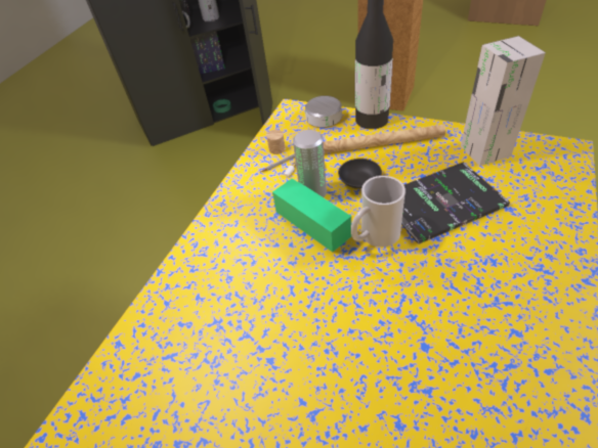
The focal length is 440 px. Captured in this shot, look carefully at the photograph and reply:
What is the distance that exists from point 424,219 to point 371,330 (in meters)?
0.239

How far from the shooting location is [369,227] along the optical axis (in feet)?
2.384

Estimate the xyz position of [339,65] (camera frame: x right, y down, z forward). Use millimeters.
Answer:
(253, -986, 2728)

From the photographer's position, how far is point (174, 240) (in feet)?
6.025

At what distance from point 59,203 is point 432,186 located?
1.861m

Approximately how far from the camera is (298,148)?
0.752 metres

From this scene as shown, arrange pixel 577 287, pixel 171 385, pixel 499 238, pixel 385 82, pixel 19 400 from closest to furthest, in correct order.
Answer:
pixel 171 385, pixel 577 287, pixel 499 238, pixel 385 82, pixel 19 400

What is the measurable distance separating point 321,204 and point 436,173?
0.255 metres

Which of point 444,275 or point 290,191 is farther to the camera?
point 290,191

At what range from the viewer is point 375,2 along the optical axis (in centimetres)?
80.8

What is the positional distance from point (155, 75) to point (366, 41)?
5.002ft

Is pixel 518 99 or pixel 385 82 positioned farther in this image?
pixel 385 82

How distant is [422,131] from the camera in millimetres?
922

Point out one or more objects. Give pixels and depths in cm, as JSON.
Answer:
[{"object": "mug", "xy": [378, 215], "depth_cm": 69.3}, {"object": "hammer", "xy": [384, 138], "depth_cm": 92.1}, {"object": "bowl", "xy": [358, 172], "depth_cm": 88.1}, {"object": "book", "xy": [447, 202], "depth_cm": 79.1}]

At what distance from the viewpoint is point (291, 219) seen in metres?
0.799

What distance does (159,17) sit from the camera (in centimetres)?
194.7

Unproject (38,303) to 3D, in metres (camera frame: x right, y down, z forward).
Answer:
(-0.993, 0.303, 1.682)

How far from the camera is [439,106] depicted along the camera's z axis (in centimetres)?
232.3
